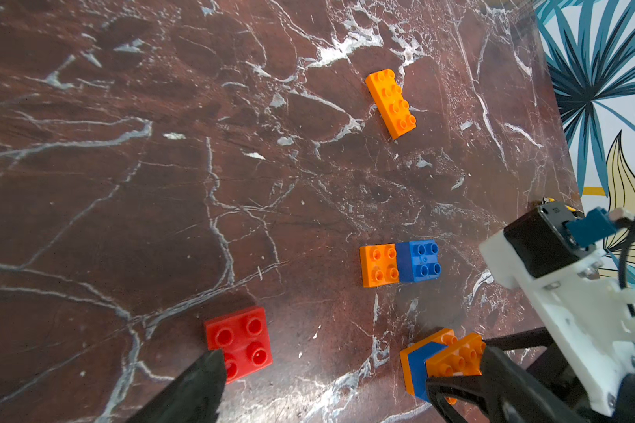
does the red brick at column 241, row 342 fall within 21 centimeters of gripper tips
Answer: Yep
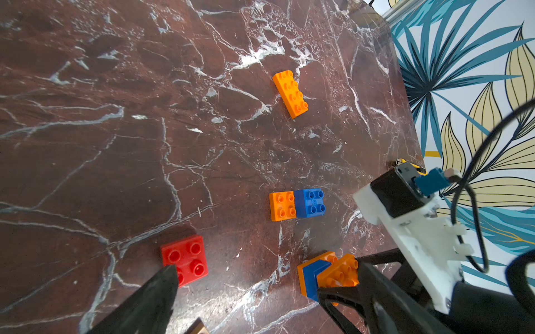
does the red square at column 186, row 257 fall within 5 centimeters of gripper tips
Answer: Nope
